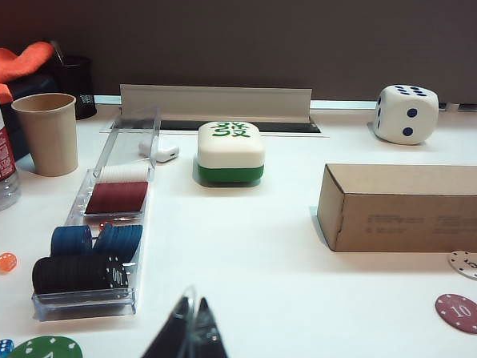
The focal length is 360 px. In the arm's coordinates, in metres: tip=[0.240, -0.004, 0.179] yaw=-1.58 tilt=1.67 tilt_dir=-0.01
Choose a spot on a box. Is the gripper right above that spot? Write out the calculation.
Box: pixel (401, 206)
Spot straight below the gripper: below the image
Offset right in the image ≈ 0.169 m
Offset up in the image ≈ 0.230 m
Image right, in the arm's axes = (cos(yaw), sin(yaw)) = (cos(-1.58), sin(-1.58)) = (-0.009, -1.000)
Image up, in the arm's axes = (-sin(yaw), cos(yaw)) = (1.000, -0.009)
Move = offset right × image right + offset up × image up = 0.169 × (-0.009, -1.000) + 0.230 × (1.000, -0.009) = (0.228, -0.171) m
Target = tip + move = (0.240, -0.004) + (0.228, -0.171) = (0.468, -0.175) m
Length of the move = √(0.228² + (-0.171)²) = 0.285 m
Lined up (within 0.02 m)? 0.285 ≥ 0.02, so no
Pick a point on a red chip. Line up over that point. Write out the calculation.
Red chip: pixel (457, 312)
Spot straight below the gripper: below the image
Offset right in the image ≈ 0.195 m
Offset up in the image ≈ 0.157 m
Image right, in the arm's axes = (cos(yaw), sin(yaw)) = (cos(-1.58), sin(-1.58)) = (-0.009, -1.000)
Image up, in the arm's axes = (-sin(yaw), cos(yaw)) = (1.000, -0.009)
Move = offset right × image right + offset up × image up = 0.195 × (-0.009, -1.000) + 0.157 × (1.000, -0.009) = (0.155, -0.196) m
Target = tip + move = (0.240, -0.004) + (0.155, -0.196) = (0.395, -0.200) m
Length of the move = √(0.155² + (-0.196)²) = 0.250 m
Lined up before the move (within 0.02 m)? 0.250 ≥ 0.02, so no
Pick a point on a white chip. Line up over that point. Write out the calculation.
White chip: pixel (465, 264)
Spot straight below the gripper: below the image
Offset right in the image ≈ 0.235 m
Offset up in the image ≈ 0.216 m
Image right, in the arm's axes = (cos(yaw), sin(yaw)) = (cos(-1.58), sin(-1.58)) = (-0.009, -1.000)
Image up, in the arm's axes = (-sin(yaw), cos(yaw)) = (1.000, -0.009)
Move = offset right × image right + offset up × image up = 0.235 × (-0.009, -1.000) + 0.216 × (1.000, -0.009) = (0.214, -0.237) m
Target = tip + move = (0.240, -0.004) + (0.214, -0.237) = (0.454, -0.241) m
Length of the move = √(0.214² + (-0.237)²) = 0.319 m
Lined up before the move (within 0.02 m)? 0.319 ≥ 0.02, so no
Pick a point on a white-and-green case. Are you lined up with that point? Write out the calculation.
White-and-green case: pixel (230, 152)
Spot straight below the gripper: below the image
Offset right in the image ≈ 0.009 m
Offset up in the image ≈ 0.346 m
Image right, in the arm's axes = (cos(yaw), sin(yaw)) = (cos(-1.58), sin(-1.58)) = (-0.009, -1.000)
Image up, in the arm's axes = (-sin(yaw), cos(yaw)) = (1.000, -0.009)
Move = offset right × image right + offset up × image up = 0.009 × (-0.009, -1.000) + 0.346 × (1.000, -0.009) = (0.346, -0.012) m
Target = tip + move = (0.240, -0.004) + (0.346, -0.012) = (0.586, -0.016) m
Length of the move = √(0.346² + (-0.012)²) = 0.346 m
Lined up (within 0.02 m)? 0.346 ≥ 0.02, so no
